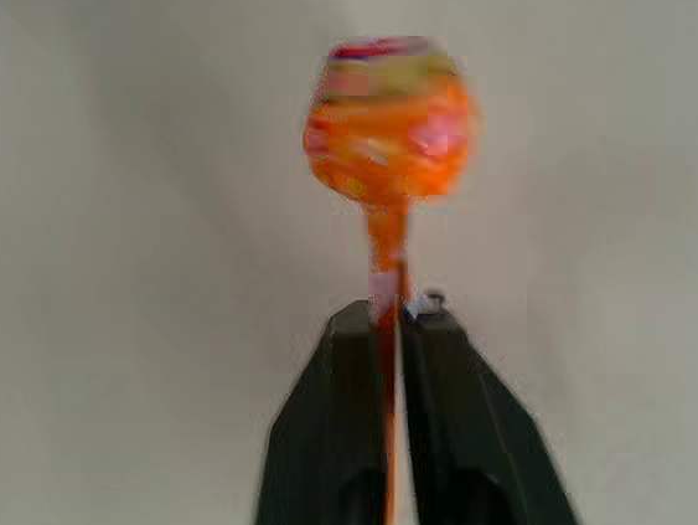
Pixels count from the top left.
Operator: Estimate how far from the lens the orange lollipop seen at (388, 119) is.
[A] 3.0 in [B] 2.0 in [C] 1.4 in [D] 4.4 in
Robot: A
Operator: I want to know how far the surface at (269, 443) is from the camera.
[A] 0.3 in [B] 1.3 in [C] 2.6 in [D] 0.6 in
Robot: C
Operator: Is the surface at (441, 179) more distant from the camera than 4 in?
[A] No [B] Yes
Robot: A
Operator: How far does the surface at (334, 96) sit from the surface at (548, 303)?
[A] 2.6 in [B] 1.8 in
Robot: A
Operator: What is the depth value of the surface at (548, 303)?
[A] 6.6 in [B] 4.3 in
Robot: B
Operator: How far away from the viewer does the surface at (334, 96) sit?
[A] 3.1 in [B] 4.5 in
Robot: A
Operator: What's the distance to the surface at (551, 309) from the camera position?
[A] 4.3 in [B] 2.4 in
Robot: A
